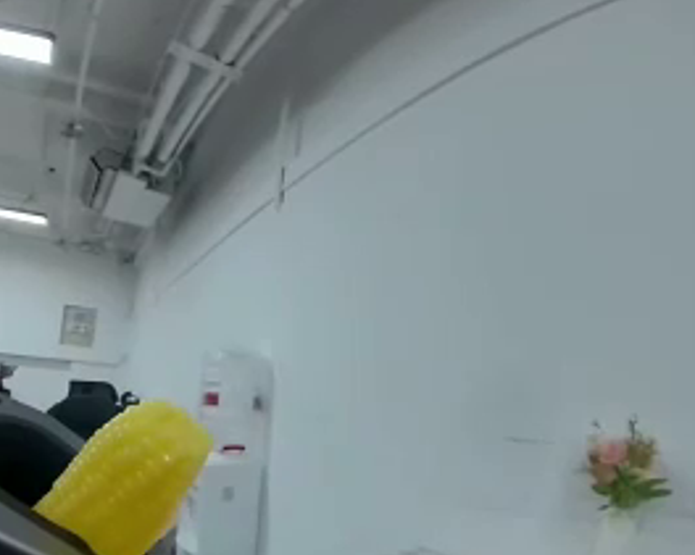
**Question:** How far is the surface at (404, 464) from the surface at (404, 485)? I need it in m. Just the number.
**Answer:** 0.058

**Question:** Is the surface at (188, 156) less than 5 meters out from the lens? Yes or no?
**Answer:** Yes.

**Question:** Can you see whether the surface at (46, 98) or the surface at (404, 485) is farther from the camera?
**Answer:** surface at (46, 98)

